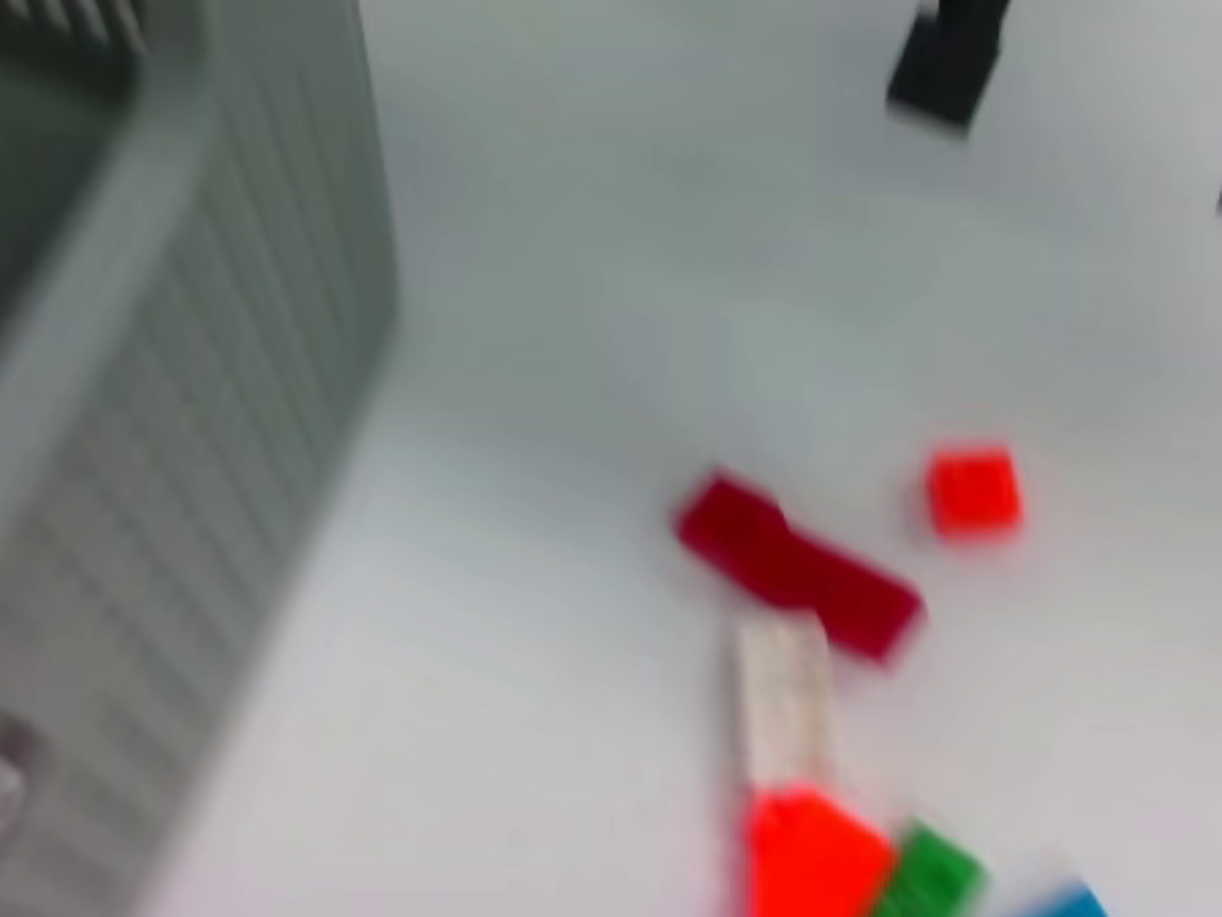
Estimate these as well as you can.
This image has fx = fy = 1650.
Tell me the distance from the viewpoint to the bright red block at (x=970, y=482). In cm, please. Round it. Around 33 centimeters
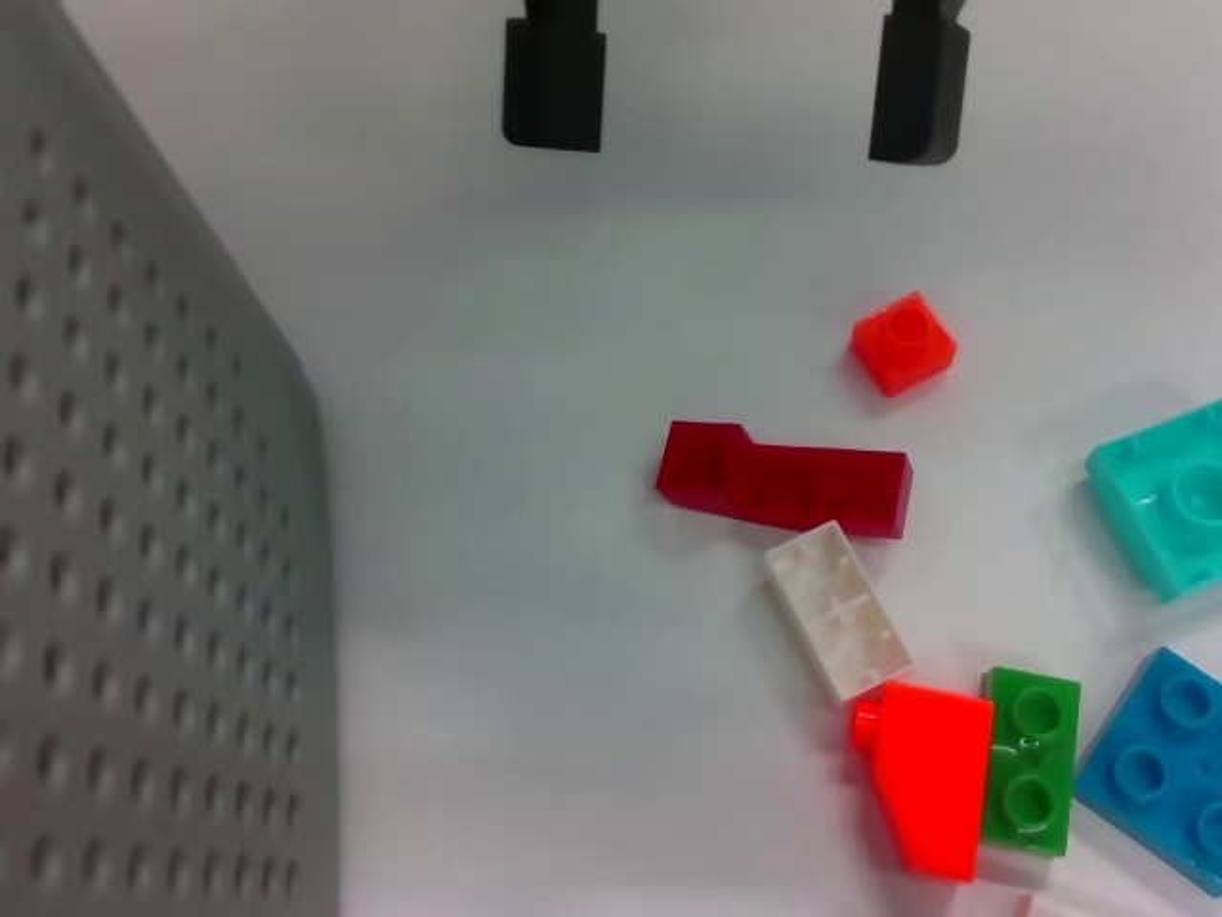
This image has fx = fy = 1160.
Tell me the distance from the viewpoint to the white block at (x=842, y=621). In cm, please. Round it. Around 22 centimeters
